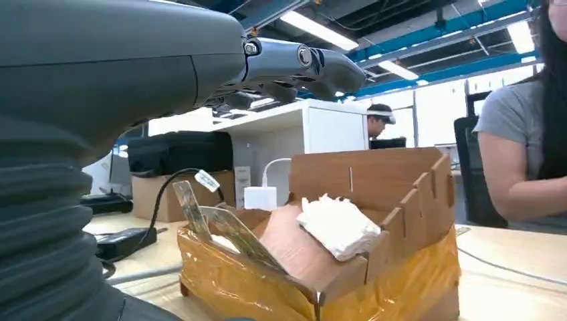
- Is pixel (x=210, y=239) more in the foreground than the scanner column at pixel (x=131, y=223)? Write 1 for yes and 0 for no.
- I can't spot any scanner column.
